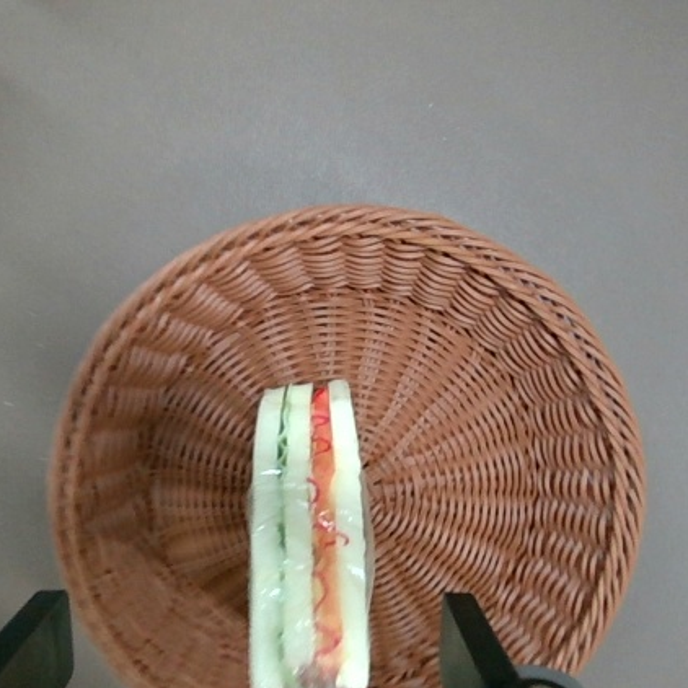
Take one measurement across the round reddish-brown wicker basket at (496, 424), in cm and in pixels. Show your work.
Physical size: about 28.7 cm
Edge pixels: (91, 634), (593, 333)
Size in pixels = sqrt((593 - 91)^2 + (634 - 333)^2) = 585 px
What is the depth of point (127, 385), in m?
0.318
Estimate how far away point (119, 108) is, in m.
0.335
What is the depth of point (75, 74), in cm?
33.2
